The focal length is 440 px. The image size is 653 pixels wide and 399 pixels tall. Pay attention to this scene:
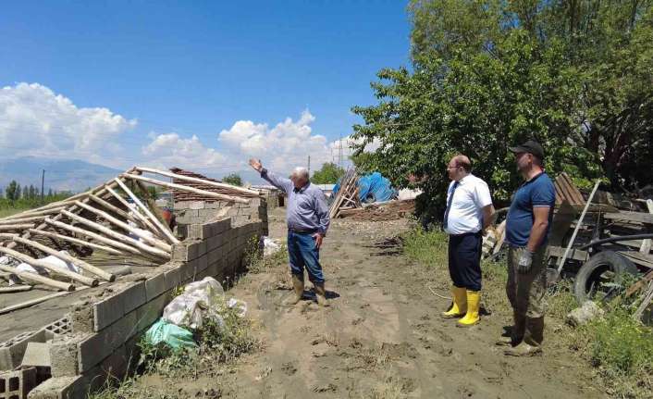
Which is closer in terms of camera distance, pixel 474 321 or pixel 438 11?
pixel 474 321

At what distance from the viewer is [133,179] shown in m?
8.85

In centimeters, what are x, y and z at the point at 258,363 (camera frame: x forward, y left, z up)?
(395, 61, -148)

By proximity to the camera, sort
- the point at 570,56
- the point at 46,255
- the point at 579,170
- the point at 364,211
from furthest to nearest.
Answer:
the point at 364,211, the point at 570,56, the point at 579,170, the point at 46,255

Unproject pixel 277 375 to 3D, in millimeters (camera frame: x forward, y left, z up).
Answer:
(3729, 413, -1495)

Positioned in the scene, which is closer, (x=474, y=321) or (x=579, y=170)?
(x=474, y=321)

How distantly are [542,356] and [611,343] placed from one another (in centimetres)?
58

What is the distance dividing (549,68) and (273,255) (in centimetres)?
749

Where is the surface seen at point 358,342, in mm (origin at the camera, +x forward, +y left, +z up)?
(4367, -318, -1419)

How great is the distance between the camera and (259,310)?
5.52 meters

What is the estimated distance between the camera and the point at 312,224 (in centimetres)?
548

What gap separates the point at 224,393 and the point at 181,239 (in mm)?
6833

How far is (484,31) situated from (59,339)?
1613 cm

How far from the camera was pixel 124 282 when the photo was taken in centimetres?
410

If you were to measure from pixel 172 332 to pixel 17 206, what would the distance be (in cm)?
3199

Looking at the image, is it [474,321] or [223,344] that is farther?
[474,321]

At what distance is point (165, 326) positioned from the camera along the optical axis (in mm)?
3994

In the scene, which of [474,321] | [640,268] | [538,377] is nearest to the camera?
[538,377]

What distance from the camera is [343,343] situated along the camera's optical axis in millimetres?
4348

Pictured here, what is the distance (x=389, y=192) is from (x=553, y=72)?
14.0 m

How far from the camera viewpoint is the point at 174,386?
3465 millimetres

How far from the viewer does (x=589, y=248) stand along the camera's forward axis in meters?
6.16

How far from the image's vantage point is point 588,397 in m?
3.30
